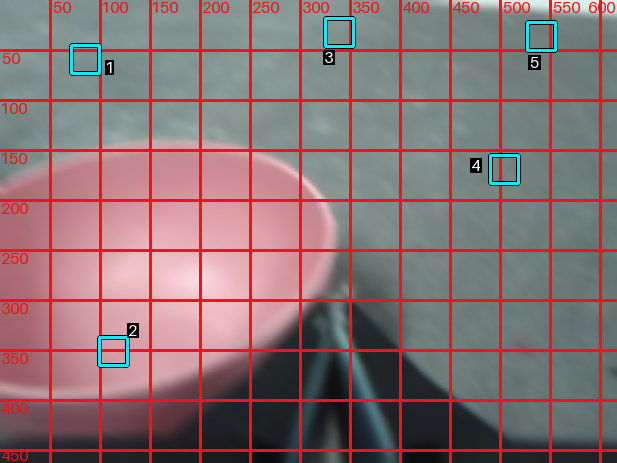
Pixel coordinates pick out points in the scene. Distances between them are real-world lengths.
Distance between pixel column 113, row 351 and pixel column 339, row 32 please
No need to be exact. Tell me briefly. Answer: Somewhere around 0.47 m.
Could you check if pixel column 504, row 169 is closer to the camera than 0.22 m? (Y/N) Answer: N
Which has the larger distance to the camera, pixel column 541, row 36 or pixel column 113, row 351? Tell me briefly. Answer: Pixel column 541, row 36 sits farther back.
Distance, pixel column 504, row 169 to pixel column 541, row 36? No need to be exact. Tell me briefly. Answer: About 0.29 m apart.
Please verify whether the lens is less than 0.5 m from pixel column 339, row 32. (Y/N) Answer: N
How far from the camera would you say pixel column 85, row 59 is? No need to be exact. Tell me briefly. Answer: Close to 0.61 m.
